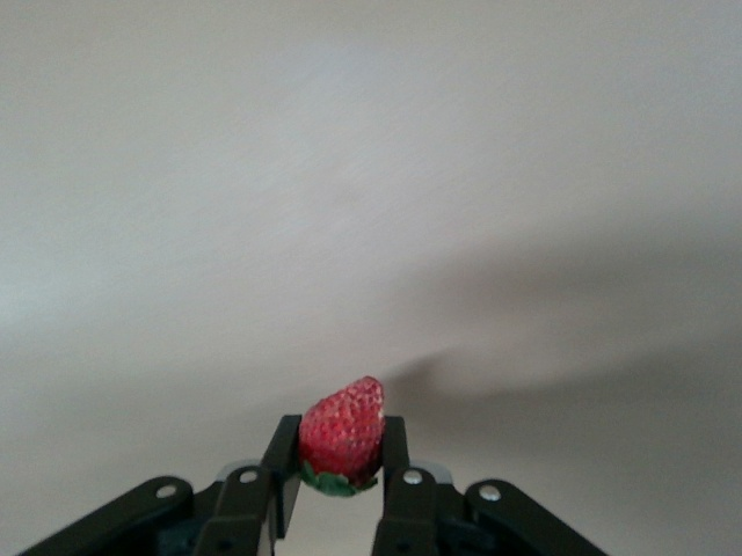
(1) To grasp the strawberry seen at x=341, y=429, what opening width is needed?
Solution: 1.0 inches
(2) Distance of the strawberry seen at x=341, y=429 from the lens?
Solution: 5.4 inches
